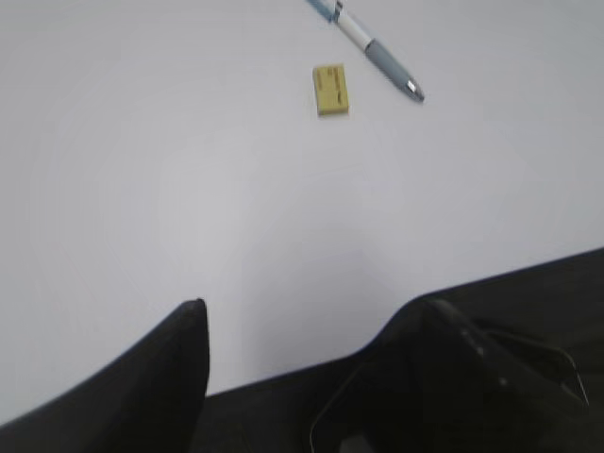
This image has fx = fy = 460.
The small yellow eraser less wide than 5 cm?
Yes
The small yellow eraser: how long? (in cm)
3.3
